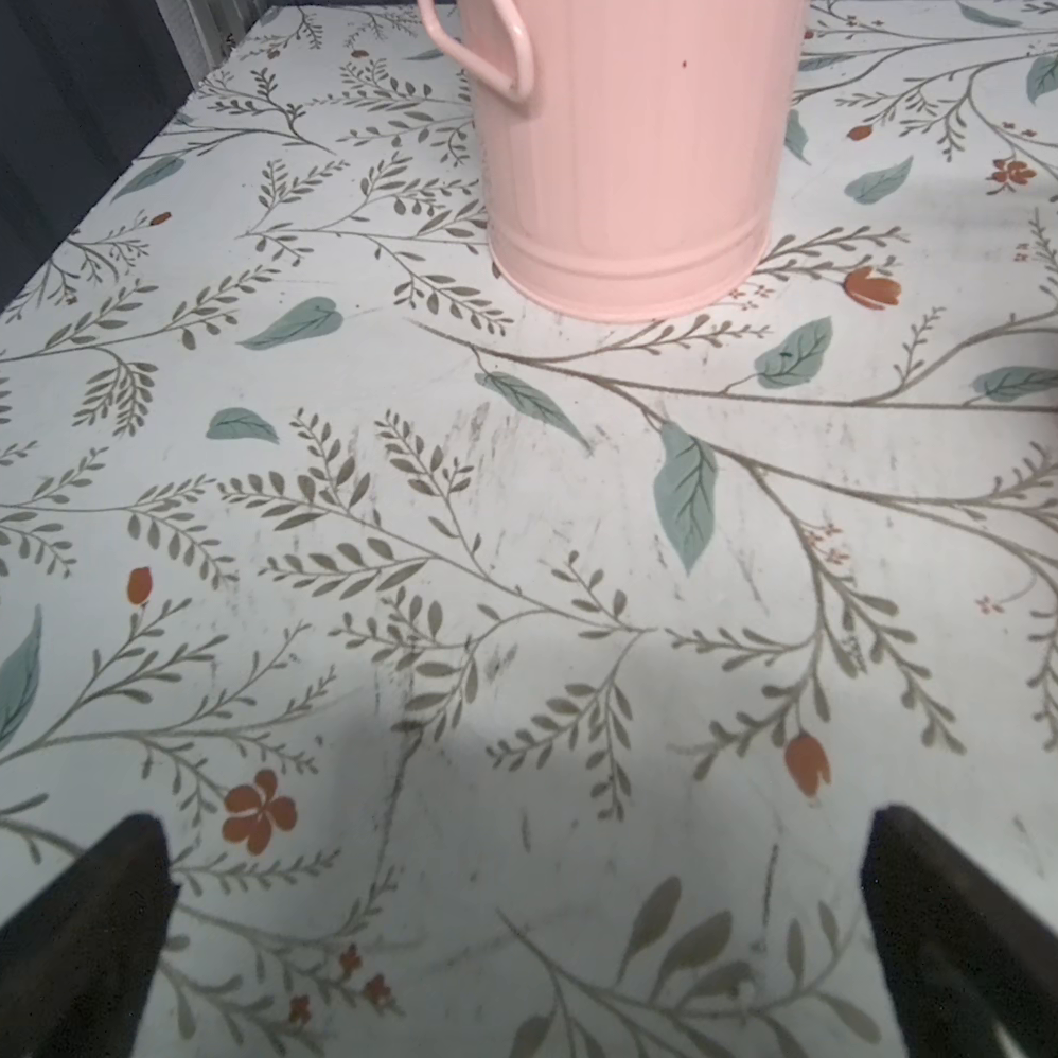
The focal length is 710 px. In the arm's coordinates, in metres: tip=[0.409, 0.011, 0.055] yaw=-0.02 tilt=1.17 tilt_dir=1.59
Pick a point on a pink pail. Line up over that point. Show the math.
Pink pail: at (640, 83)
Where the gripper would land: (534, 904)
Offset right in the picture ≈ 0.032 m
Offset up in the picture ≈ 0.138 m
Picture right, in the arm's axes = (cos(yaw), sin(yaw)) = (cos(-0.02), sin(-0.02)) = (1.000, -0.020)
Picture up, in the arm's axes = (-sin(yaw), cos(yaw)) = (0.020, 1.000)
Move = offset right × picture right + offset up × picture up = 0.032 × (1.000, -0.020) + 0.138 × (0.020, 1.000) = (0.035, 0.137) m
Target = tip + move = (0.409, 0.011) + (0.035, 0.137) = (0.444, 0.148) m
Length of the move = √(0.035² + 0.137²) = 0.141 m
Lined up before moving (within 0.02 m)? 0.141 ≥ 0.02, so no
